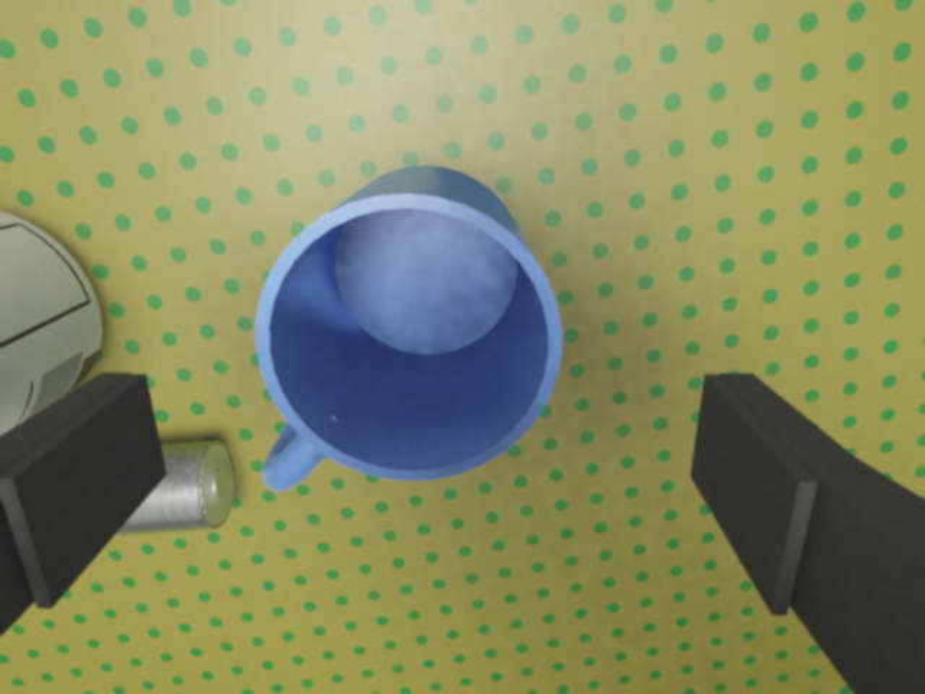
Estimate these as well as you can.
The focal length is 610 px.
Figure out if the end effector must move up or down in its own image frame to point at the spot at pixel <586, 589>.
=> Down.
Quick one: lateral offset from the jaws to the mug?
=> Left 1.5 cm.
how about the spot at pixel <701, 522>, up or down from the tool axis in the gripper cam?
=> Down.
left or right of the jaws: the spot at pixel <317, 352>
=> Left.
Give the horizontal offset in the image from the fingertips to the spot at pixel <701, 522>.
=> Right 10.7 cm.
